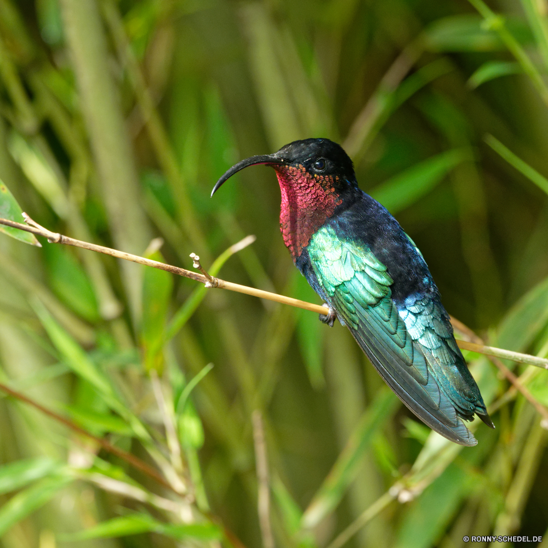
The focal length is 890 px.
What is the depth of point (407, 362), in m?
0.23
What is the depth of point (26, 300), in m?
0.28
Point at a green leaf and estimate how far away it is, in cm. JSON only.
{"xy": [146, 526], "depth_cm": 24.3}
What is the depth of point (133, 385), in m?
0.30
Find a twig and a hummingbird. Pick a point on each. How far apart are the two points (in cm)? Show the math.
Twig: pixel (166, 423), depth: about 24.9 cm
Hummingbird: pixel (373, 283), depth: about 24.0 cm
Gap in the image plane: about 6.9 cm
Depth gap = 24.9 - 24.0 = 0.9 cm
Straight-line distance = sqrt(gap in the image plane^2 + depth gap^2) = sqrt(6.9^2 + 0.9^2) = 7.0 cm
